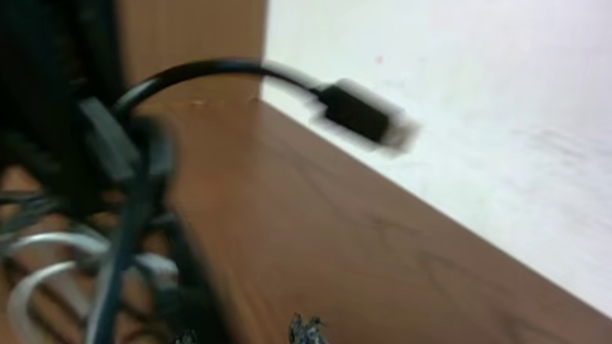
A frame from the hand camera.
farther one between the surface at (133, 0) and the surface at (560, 114) ... the surface at (133, 0)
depth of the surface at (424, 292) ... 20.7 in
measured depth of the surface at (545, 132) ... 22.4 in
distance from camera to the surface at (348, 242) ... 23.4 in
the surface at (205, 259) depth estimate ... 20.9 in
d(the surface at (133, 0), the surface at (203, 209)) ... 18.4 in
the surface at (205, 259) ↔ the surface at (424, 292) distance ... 9.3 in
camera-to-surface at (203, 209) distance ... 24.6 in
